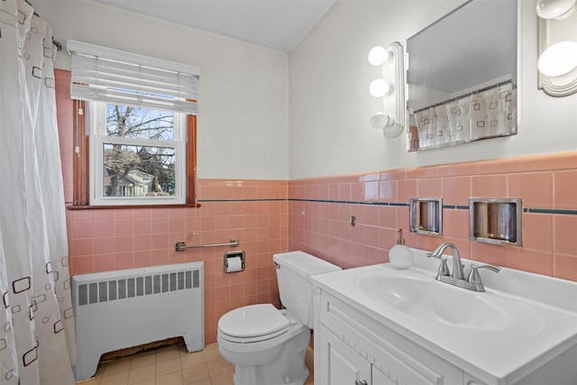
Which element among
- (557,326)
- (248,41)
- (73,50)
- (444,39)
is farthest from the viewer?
(248,41)

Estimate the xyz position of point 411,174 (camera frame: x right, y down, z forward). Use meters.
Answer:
(0.57, -0.08, 1.24)

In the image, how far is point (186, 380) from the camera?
1.67 meters

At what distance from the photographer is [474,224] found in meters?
0.99

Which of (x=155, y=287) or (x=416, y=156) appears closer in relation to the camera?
(x=416, y=156)

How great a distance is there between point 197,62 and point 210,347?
216 cm

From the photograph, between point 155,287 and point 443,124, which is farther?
point 155,287

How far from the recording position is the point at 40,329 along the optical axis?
139 centimetres

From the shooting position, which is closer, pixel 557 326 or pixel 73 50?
pixel 557 326

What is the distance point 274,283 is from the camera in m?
2.30

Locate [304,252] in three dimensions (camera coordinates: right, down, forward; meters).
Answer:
(0.12, 0.44, 1.97)

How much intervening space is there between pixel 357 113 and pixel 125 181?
1632 mm

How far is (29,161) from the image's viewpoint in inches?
52.2

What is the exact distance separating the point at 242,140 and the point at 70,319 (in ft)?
5.26

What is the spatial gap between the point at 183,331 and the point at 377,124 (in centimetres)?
189

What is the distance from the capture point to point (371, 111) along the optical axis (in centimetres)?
147

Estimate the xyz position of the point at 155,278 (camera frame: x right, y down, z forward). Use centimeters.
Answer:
(-93, 60, 187)

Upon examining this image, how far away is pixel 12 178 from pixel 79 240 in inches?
26.6

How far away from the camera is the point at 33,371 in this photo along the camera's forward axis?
1.19m

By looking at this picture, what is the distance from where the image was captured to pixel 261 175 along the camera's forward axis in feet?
7.45

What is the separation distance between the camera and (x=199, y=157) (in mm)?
2045

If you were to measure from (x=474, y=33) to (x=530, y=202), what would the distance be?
0.66 metres

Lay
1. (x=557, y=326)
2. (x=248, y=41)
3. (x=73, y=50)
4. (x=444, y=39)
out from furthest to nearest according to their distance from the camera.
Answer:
(x=248, y=41) > (x=73, y=50) > (x=444, y=39) > (x=557, y=326)
